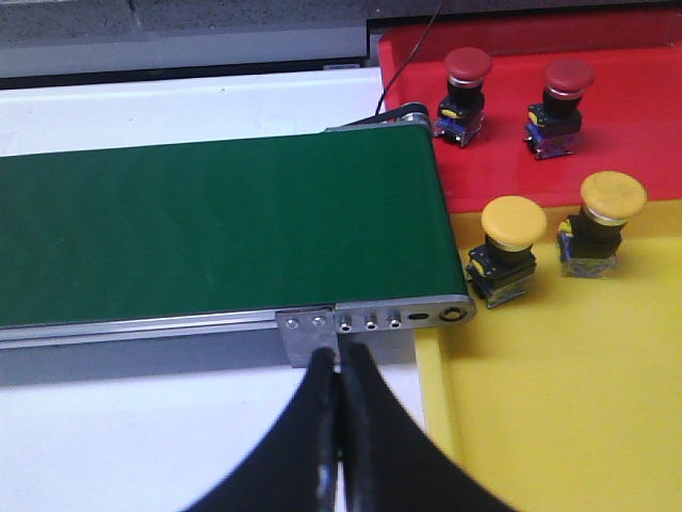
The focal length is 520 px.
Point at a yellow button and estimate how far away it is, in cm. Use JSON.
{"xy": [513, 219], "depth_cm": 31.4}
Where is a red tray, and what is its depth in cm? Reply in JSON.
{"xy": [631, 109], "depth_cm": 48.4}
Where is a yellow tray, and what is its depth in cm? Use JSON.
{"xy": [552, 394], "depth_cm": 32.5}
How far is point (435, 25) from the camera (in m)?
0.53
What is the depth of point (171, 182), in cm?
36.4
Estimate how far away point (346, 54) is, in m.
0.56
